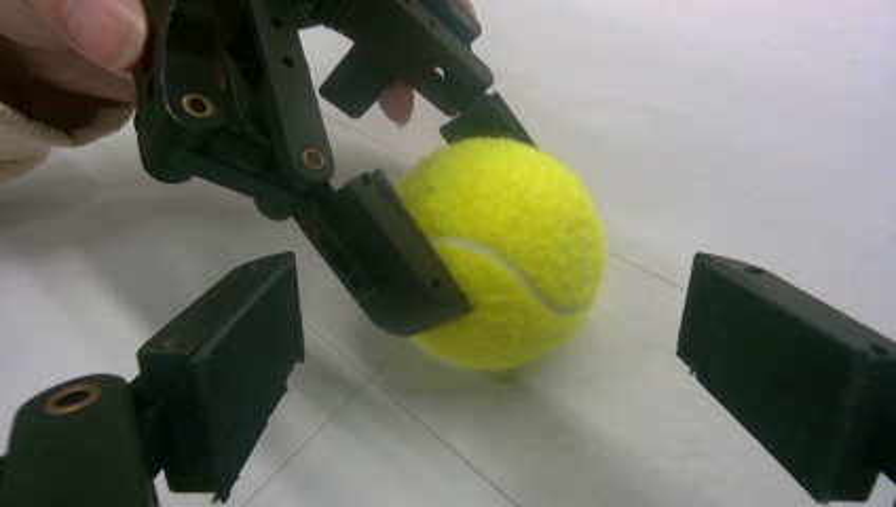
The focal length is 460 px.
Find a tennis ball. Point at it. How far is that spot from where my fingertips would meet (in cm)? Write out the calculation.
Where the fingertips would meet: at (483, 280), depth ≈ 11.2 cm
Tennis ball: at (499, 205), depth ≈ 11.3 cm
Forward = object depth − fingertip depth = 11.3 − 11.2 = 0.1 cm
Right of the fingertips ≈ 0.4 cm
Down from the fingertips ≈ -1.8 cm
Total distance = √(forward² + right² + down²) = √(0.1² + 0.4² + (-1.8)²) = 1.8 cm
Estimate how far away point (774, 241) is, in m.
0.17
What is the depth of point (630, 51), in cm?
27.0
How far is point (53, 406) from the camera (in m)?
0.06
